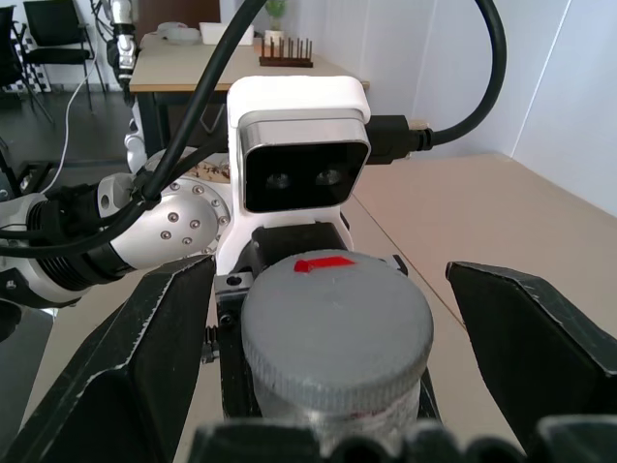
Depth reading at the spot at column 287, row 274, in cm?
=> 10.4
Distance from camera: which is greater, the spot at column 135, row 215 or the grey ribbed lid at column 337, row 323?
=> spot at column 135, row 215
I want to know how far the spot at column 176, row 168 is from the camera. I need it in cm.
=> 14.4
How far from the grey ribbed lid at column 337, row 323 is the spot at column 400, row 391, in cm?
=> 1.9
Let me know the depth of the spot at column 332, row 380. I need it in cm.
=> 7.4
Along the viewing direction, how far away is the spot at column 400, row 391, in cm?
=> 8.0
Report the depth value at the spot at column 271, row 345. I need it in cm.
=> 8.2
